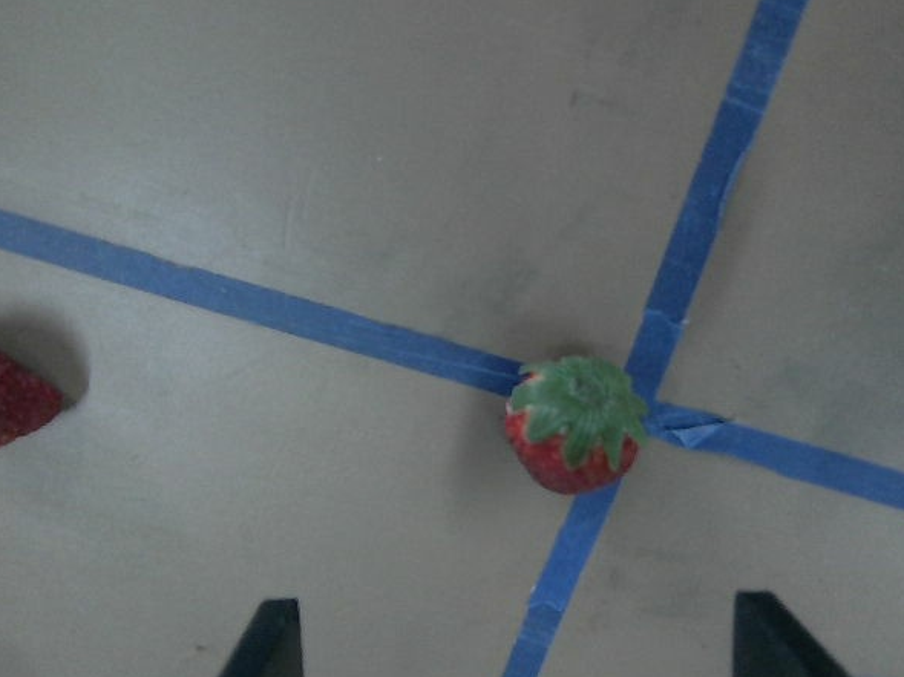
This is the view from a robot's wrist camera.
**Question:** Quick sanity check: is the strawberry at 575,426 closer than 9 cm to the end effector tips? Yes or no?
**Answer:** yes

